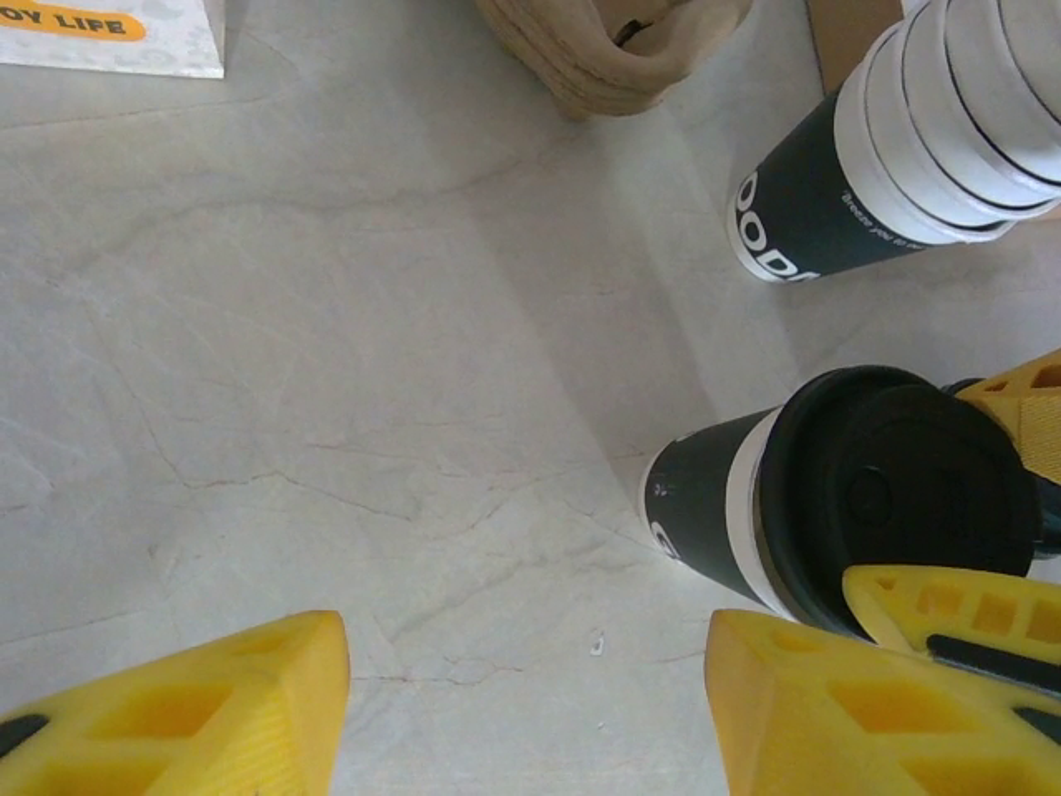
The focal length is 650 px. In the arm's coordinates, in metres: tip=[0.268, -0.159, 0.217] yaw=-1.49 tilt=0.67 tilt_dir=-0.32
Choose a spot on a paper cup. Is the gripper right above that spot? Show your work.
Paper cup: pixel (997, 95)
Spot straight below the gripper: (386, 549)
Offset right in the picture ≈ 0.160 m
Offset up in the picture ≈ 0.139 m
Picture right, in the arm's axes = (cos(yaw), sin(yaw)) = (cos(-1.49), sin(-1.49)) = (0.081, -0.997)
Picture up, in the arm's axes = (-sin(yaw), cos(yaw)) = (0.997, 0.081)
Move = offset right * picture right + offset up * picture up = 0.160 * (0.081, -0.997) + 0.139 * (0.997, 0.081) = (0.152, -0.148) m
Target = tip + move = (0.268, -0.159) + (0.152, -0.148) = (0.420, -0.307) m
Distance to move = sqrt(0.152^2 + (-0.148)^2) = 0.212 m
Lined up (within 0.02 m)? 0.212 >= 0.02, so no
